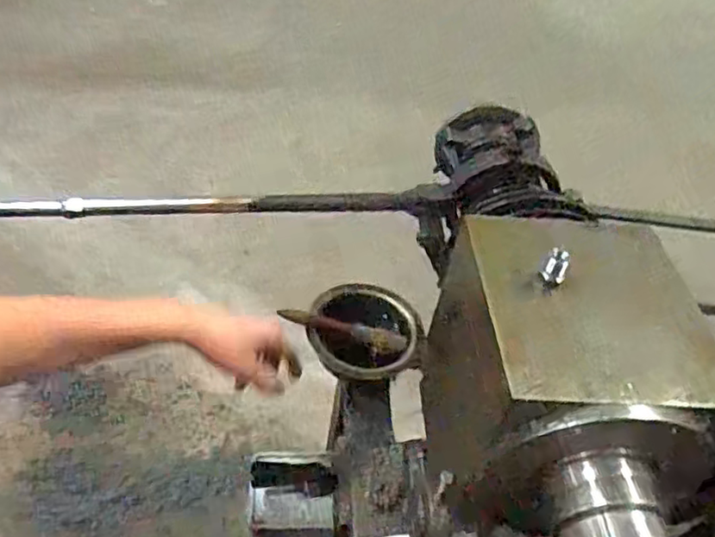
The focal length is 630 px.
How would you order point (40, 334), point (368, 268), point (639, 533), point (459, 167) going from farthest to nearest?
point (368, 268) → point (459, 167) → point (40, 334) → point (639, 533)

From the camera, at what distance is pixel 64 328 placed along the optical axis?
0.485 m

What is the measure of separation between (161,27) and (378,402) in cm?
48.1

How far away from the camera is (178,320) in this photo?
527mm

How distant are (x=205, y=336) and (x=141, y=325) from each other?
56 mm

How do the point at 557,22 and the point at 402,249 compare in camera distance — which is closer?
the point at 557,22

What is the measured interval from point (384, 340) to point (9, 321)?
1.334 feet

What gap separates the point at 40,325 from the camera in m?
0.474

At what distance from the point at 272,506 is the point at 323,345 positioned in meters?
0.184

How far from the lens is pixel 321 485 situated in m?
0.687

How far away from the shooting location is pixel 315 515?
0.677 metres

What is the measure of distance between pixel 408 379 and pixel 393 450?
0.271ft

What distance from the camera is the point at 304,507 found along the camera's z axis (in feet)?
2.238

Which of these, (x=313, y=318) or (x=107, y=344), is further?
(x=313, y=318)

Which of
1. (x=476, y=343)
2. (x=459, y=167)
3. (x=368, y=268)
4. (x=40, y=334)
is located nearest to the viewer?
(x=40, y=334)

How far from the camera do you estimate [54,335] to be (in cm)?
48.4

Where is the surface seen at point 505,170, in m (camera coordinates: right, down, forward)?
(0.141, -0.093, 0.610)

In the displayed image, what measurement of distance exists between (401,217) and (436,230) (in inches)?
3.85

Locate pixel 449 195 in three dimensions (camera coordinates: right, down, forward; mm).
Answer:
(92, -72, 634)

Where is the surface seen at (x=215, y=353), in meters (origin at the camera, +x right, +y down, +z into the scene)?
(-0.127, 0.076, 0.557)

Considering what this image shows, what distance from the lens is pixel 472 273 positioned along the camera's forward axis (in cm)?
66.5

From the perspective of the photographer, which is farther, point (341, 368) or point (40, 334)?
point (341, 368)

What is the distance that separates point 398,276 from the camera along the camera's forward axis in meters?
0.796
